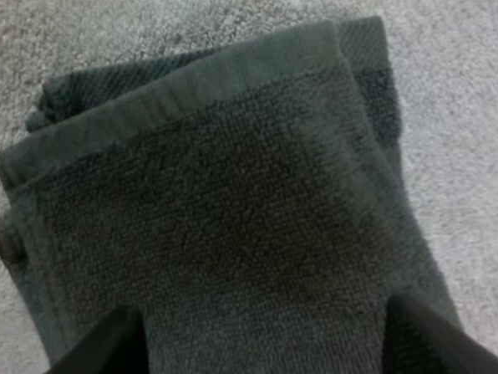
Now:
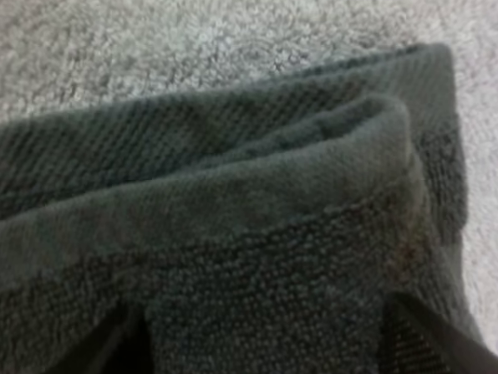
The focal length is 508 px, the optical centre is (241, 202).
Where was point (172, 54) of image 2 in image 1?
[206, 32]
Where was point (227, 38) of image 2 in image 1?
[242, 22]
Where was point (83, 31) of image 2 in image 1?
[150, 18]
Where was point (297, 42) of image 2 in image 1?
[288, 24]
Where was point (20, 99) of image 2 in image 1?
[107, 62]
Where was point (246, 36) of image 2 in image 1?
[254, 20]
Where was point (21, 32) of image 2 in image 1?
[110, 18]
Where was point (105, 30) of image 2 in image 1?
[163, 17]
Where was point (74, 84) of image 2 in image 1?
[142, 52]
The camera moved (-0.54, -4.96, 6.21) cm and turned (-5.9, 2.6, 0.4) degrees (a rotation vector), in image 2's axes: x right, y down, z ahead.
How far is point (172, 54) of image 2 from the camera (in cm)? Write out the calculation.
Same point in image 1: (206, 32)
Lens distortion: small
Corrected for the turn = (206, 32) rotated by (5.9, -2.6, -0.4) degrees = (179, -29)
Shift in y = -29 - 54 = -83 px
Pixels from centre = -29 - 202 = -231 px
Depth = (focal length · move down - pixels from centre · move ahead) / shift = (508 · (-4.96) - (-231) · 6.21) / (-83) = (-2519.68 - (-1434.51)) / (-83) = -1085.17 / (-83) = 13.1 cm
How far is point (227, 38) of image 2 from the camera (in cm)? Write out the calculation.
Same point in image 1: (242, 22)
Lens distortion: small
Corrected for the turn = (242, 22) rotated by (5.9, -2.6, -0.4) degrees = (217, -39)
Shift in y = -39 - 38 = -77 px
Pixels from centre = -39 - 202 = -241 px
Depth = (focal length · move down - pixels from centre · move ahead) / shift = (508 · (-4.96) - (-241) · 6.21) / (-77) = (-2519.68 - (-1496.61)) / (-77) = -1023.07 / (-77) = 13.3 cm
